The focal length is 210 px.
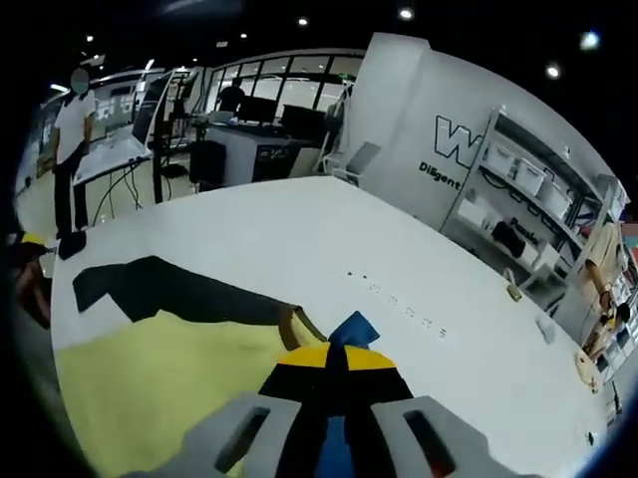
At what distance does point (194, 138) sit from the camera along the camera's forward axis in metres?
2.98

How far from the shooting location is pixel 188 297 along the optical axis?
0.26m

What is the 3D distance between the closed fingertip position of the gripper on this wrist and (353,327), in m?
0.008

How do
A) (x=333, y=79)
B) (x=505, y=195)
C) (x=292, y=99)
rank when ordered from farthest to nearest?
1. (x=292, y=99)
2. (x=333, y=79)
3. (x=505, y=195)

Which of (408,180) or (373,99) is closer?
(373,99)

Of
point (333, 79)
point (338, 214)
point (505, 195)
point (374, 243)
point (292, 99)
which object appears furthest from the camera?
point (292, 99)

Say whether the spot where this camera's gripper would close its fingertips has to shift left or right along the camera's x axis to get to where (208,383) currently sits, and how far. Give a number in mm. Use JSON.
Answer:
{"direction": "left", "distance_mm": 151}

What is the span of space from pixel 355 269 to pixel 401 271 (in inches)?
5.07

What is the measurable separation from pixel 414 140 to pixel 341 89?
1.68 m

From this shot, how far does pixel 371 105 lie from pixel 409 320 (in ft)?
8.00

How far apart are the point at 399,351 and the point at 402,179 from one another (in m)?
2.43

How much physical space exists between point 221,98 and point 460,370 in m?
4.16

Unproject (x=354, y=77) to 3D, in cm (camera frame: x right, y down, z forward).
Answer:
(36.2, -276.7, 252.6)

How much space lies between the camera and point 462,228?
2.01 meters

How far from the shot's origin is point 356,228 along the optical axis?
2.004 ft

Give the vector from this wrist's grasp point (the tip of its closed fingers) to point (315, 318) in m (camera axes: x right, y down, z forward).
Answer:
(-0.036, 0.051, 0.183)

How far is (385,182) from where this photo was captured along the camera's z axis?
98.48 inches

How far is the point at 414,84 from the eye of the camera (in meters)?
1.69

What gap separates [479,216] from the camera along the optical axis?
1.53 meters

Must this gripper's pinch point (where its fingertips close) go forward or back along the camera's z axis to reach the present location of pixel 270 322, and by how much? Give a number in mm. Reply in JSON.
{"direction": "forward", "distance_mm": 146}

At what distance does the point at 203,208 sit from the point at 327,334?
43.1cm

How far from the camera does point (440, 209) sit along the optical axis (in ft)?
7.32

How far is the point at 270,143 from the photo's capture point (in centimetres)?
187.1

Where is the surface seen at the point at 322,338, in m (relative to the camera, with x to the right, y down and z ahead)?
(-0.013, 0.125, 0.277)

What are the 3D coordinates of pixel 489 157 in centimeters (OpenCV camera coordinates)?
(138.5, -80.1, 132.6)

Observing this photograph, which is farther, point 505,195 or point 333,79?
point 333,79

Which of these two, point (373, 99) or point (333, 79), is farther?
point (333, 79)
